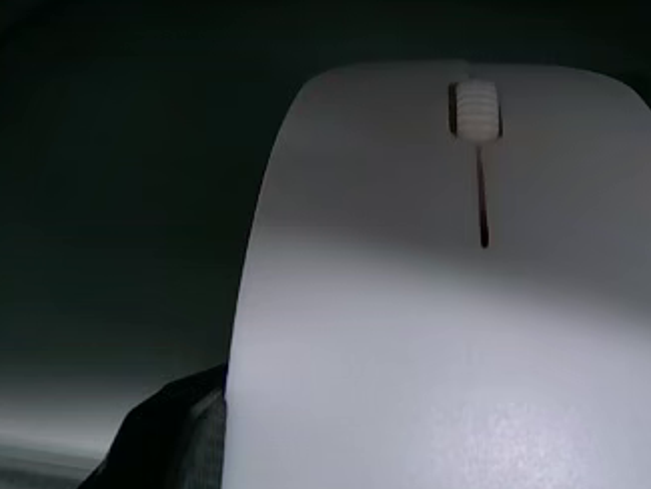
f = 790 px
the spot at pixel (31, 487) compared to the white mouse at (479, 325), nearer:
the white mouse at (479, 325)
distance from camera to the spot at pixel (557, 169):
9.1 centimeters
the spot at pixel (285, 179) distance from lens:
9.3 centimeters
measured depth of the spot at pixel (459, 237):
8.4 centimeters
Euclidean the white mouse at (479, 325)–the spot at pixel (31, 487):
7.0 centimeters
